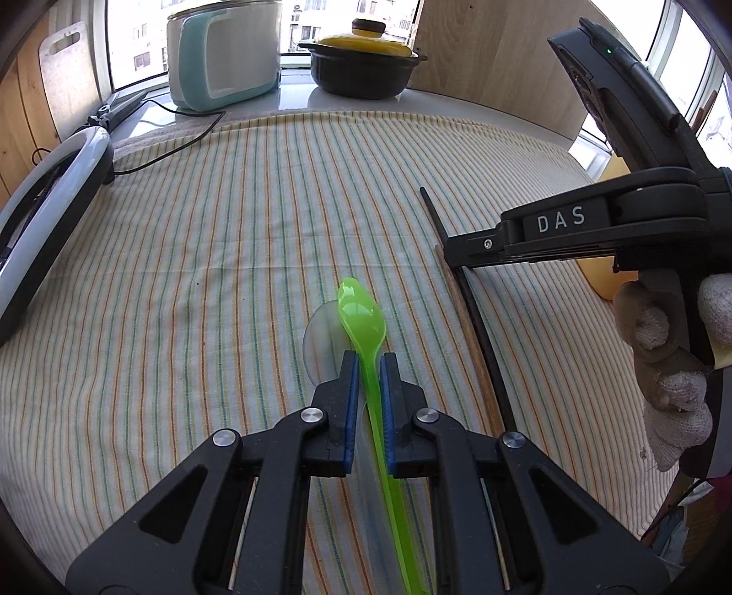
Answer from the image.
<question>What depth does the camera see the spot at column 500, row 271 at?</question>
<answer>about 18.5 centimetres</answer>
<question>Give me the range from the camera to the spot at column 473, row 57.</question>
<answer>about 37.0 centimetres</answer>
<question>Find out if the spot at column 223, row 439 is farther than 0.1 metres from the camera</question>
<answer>no</answer>
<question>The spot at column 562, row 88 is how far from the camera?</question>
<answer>about 42.2 centimetres</answer>
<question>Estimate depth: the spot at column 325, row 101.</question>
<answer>about 31.3 centimetres</answer>
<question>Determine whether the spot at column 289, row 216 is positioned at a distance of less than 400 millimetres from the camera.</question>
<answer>yes</answer>
